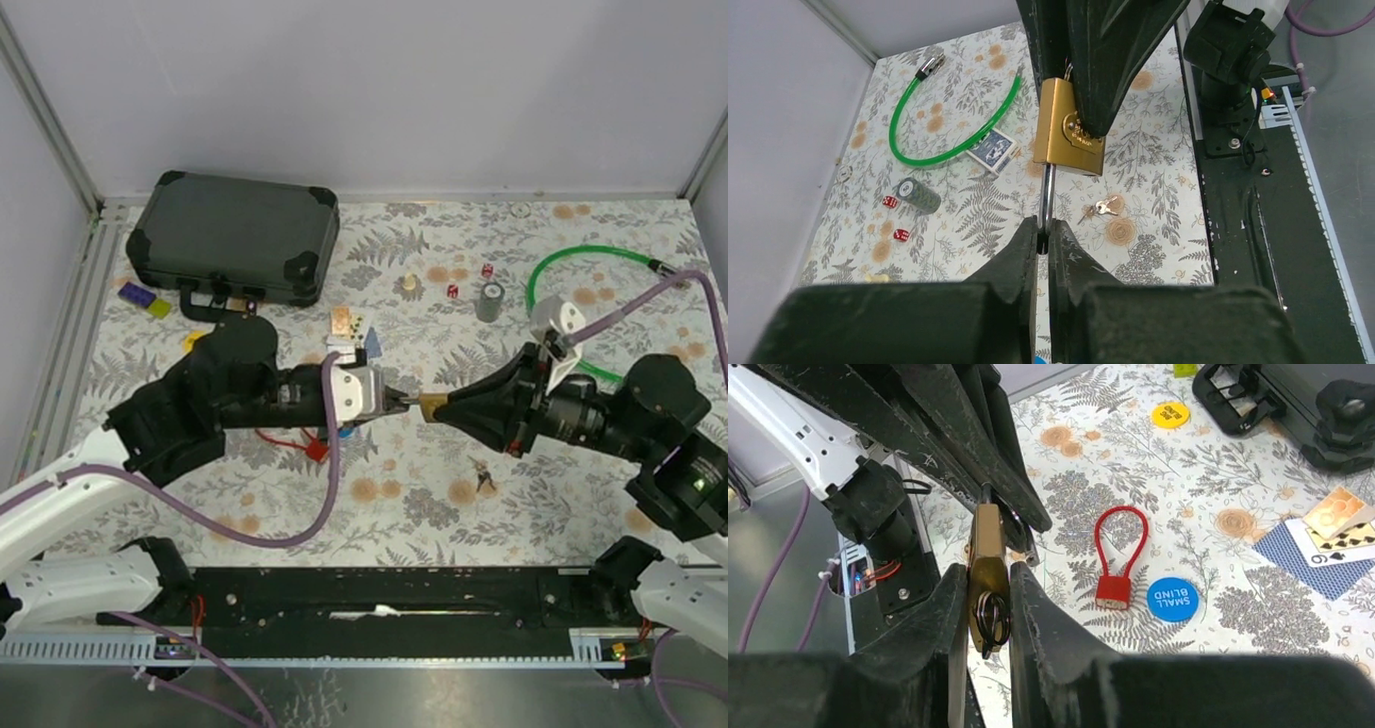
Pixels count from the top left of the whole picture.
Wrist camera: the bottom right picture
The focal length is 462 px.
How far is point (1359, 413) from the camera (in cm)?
44.0
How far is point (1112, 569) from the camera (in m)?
0.516
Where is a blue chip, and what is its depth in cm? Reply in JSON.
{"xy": [1171, 598], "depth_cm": 47.1}
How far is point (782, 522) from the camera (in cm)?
74.6
